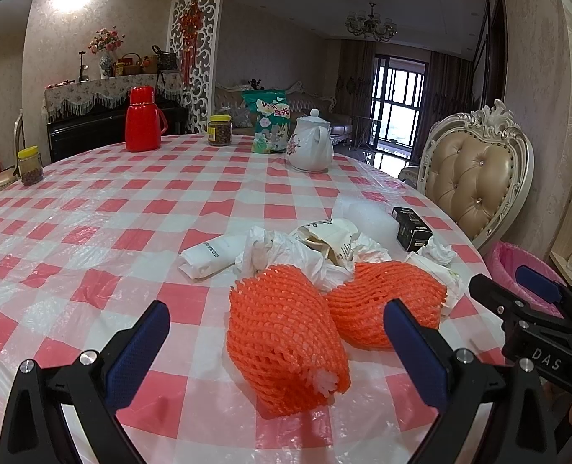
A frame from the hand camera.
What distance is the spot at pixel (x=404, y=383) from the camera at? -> Estimated at 18.3 cm.
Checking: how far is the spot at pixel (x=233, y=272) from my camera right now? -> Roughly 30.0 cm from the viewpoint.
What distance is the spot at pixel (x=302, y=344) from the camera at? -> I'd say 14.8 cm.
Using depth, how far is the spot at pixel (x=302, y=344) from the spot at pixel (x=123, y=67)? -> Just about 293.6 cm.
